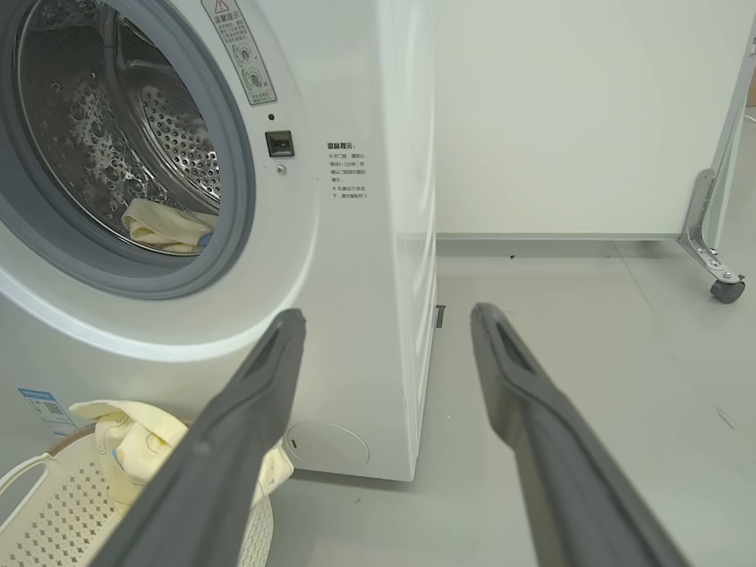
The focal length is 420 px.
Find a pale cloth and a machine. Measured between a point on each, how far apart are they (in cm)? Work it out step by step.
Pale cloth: pixel (164, 227), depth ≈ 55.0 cm
Machine: pixel (73, 86), depth ≈ 56.1 cm
Difference across the image ≈ 23.6 cm
Depth difference = 56.1 − 55.0 = 1.1 cm
Total distance = √(difference across the image² + depth difference²) = √(23.6² + 1.1²) = 23.6 cm
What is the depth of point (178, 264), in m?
0.48
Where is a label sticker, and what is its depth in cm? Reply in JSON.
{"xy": [221, 7], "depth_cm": 31.1}
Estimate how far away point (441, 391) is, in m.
0.72
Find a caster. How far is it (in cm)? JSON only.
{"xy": [727, 292], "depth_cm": 86.7}
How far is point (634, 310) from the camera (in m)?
0.88
